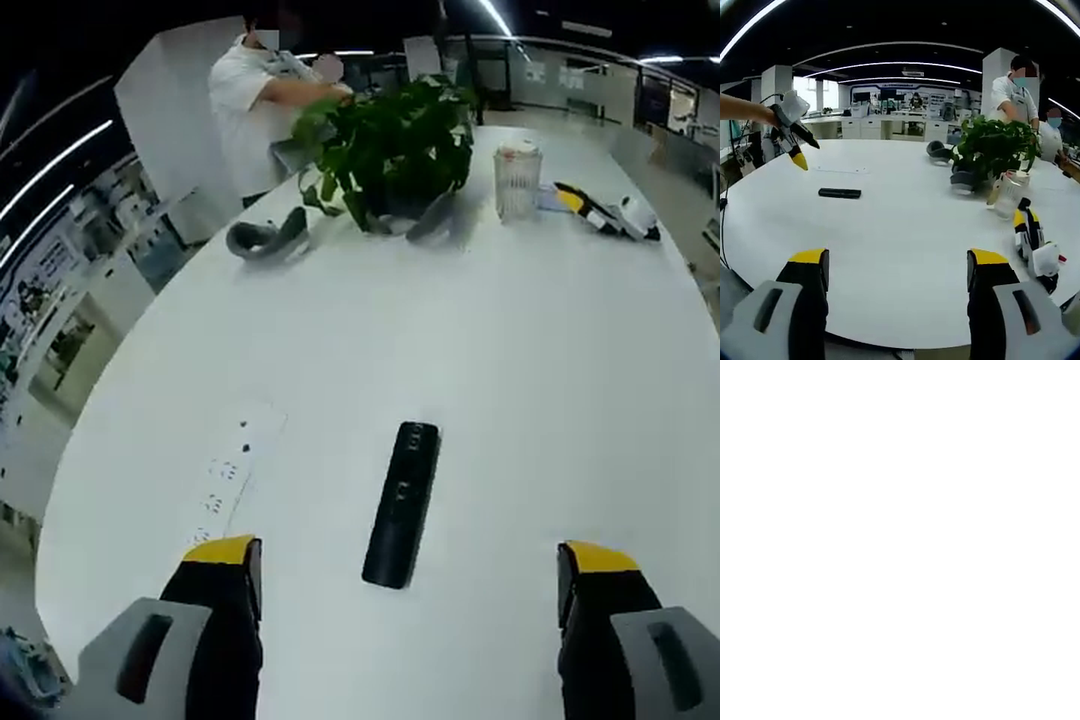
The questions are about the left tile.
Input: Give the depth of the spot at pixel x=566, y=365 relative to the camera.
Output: 0.289 metres.
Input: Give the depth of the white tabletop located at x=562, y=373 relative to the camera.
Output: 0.284 metres.
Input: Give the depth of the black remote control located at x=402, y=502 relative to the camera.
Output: 0.249 metres.
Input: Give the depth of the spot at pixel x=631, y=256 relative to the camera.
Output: 0.363 metres.
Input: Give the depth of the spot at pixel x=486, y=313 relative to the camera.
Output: 0.363 metres.
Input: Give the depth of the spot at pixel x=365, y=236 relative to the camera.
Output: 0.553 metres.
